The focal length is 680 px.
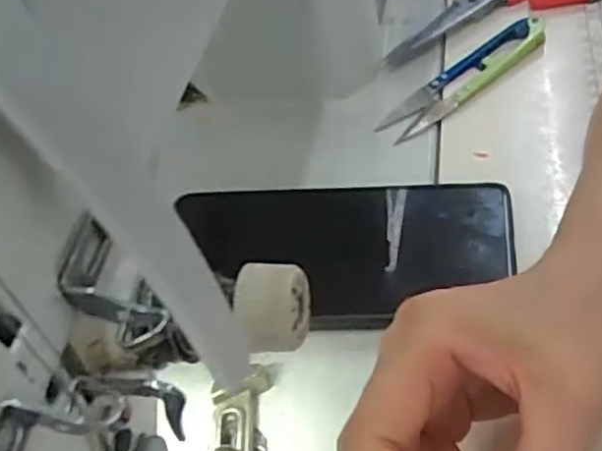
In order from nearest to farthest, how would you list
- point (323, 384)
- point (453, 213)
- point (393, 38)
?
point (323, 384)
point (453, 213)
point (393, 38)

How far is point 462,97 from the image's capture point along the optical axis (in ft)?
1.237

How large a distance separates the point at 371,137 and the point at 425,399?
218 millimetres

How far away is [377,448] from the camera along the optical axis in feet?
0.577

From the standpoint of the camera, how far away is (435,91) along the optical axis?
0.388 meters

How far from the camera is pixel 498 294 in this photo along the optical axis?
0.680ft

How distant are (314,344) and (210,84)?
0.601 ft

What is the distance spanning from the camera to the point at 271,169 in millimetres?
409

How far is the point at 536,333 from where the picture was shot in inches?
7.68

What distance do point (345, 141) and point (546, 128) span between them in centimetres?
10.9

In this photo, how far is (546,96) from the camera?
0.366m

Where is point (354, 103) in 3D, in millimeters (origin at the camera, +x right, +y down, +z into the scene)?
(32, -68, 397)

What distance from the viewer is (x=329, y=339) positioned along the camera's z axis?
29.4 centimetres

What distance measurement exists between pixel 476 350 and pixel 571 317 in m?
0.035

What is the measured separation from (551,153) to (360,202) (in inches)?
4.03

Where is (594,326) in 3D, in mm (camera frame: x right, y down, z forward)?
(90, 31, 197)

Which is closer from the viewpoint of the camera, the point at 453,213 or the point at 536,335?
the point at 536,335

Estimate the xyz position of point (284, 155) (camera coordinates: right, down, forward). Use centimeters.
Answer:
(-0.7, -3.8, 39.9)

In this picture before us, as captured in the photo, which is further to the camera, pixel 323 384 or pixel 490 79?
pixel 490 79

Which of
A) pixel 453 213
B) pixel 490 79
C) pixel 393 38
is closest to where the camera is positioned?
pixel 453 213

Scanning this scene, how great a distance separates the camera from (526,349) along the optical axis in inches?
7.50

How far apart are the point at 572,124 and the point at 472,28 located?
10.4cm

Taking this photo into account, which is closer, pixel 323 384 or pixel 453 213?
pixel 323 384
